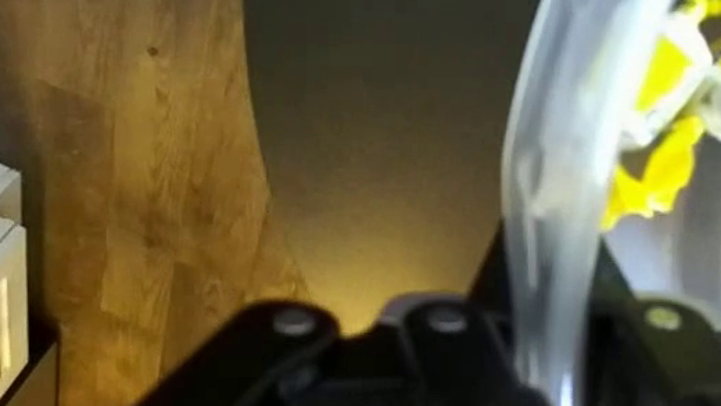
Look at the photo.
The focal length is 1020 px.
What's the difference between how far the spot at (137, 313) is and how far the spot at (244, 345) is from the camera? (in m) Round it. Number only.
2.0
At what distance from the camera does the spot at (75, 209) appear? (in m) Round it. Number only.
2.0
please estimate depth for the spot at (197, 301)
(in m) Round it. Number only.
2.0
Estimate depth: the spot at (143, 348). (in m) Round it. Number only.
2.2
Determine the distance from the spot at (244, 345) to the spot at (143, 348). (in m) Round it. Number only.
2.2
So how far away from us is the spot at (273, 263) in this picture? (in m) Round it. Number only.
1.9
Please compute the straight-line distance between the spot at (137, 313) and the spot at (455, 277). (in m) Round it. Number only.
1.6
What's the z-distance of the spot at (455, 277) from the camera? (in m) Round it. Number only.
0.6
